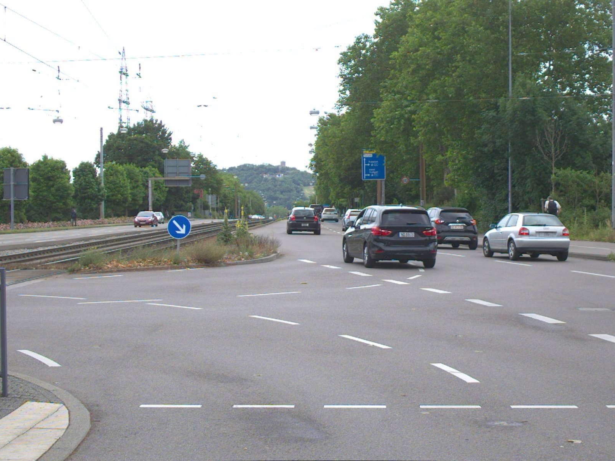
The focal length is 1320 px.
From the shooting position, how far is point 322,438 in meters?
9.10

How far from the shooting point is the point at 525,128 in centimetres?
6242

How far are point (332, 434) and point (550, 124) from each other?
54.2 m

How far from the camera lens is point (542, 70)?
65.6 m

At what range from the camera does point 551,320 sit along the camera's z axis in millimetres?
18401

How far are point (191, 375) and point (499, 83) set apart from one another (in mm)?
55652

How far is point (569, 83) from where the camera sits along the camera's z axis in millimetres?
71331

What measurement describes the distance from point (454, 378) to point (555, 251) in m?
26.6

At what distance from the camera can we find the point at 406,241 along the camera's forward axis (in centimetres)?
3207

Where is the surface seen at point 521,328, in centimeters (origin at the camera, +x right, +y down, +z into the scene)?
(282, 128, 1732)

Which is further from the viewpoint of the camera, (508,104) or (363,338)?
(508,104)

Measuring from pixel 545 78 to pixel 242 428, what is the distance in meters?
62.0

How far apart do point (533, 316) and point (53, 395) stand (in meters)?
10.0

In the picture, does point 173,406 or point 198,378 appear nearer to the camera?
point 173,406

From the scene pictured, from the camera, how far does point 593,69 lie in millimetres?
67430

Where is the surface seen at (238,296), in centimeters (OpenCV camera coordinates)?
(-120, 115, 2301)

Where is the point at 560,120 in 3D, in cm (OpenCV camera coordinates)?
(1205, -522, 6250)

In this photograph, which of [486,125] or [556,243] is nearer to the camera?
[556,243]

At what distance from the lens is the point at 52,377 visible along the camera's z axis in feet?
39.6

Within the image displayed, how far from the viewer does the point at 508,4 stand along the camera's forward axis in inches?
2653

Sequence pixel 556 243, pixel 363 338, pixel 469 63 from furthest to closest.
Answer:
pixel 469 63
pixel 556 243
pixel 363 338

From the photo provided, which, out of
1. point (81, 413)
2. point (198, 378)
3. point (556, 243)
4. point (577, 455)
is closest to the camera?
point (577, 455)

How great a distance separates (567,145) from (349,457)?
55902 mm
